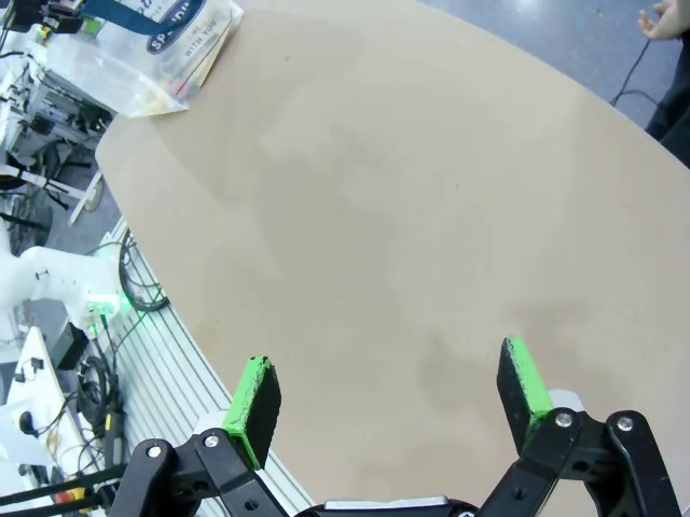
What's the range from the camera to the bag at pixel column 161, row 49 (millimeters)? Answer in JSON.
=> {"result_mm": 534}
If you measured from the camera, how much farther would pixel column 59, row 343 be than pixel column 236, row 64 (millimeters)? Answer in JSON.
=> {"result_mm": 195}
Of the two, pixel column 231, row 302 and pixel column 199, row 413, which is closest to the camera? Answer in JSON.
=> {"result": "pixel column 231, row 302"}
